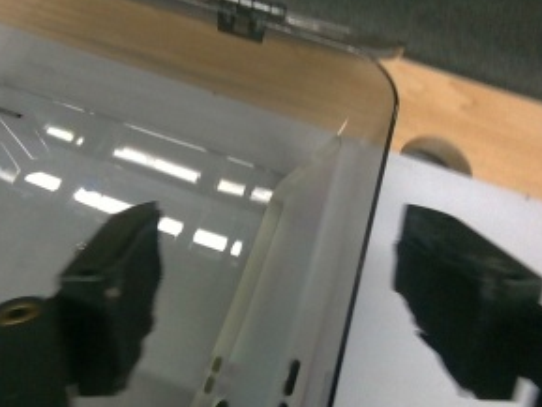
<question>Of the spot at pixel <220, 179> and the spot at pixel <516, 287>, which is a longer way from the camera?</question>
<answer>the spot at pixel <220, 179></answer>
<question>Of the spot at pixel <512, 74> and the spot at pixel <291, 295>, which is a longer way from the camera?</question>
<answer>the spot at pixel <512, 74></answer>
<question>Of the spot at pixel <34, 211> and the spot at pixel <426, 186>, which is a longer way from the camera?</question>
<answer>the spot at pixel <426, 186></answer>
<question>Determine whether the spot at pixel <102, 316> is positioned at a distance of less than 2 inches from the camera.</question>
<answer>no</answer>
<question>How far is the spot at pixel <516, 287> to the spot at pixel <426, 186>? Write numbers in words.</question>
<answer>seven inches</answer>
